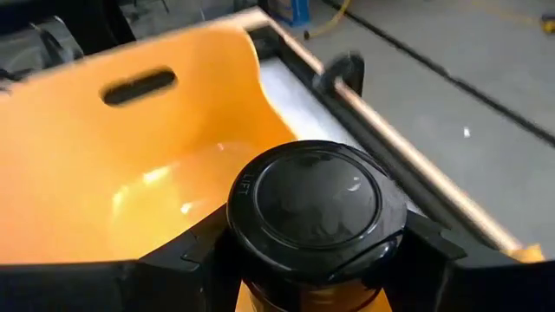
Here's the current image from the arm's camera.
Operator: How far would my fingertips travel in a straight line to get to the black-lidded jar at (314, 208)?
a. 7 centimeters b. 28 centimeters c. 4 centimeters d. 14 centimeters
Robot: c
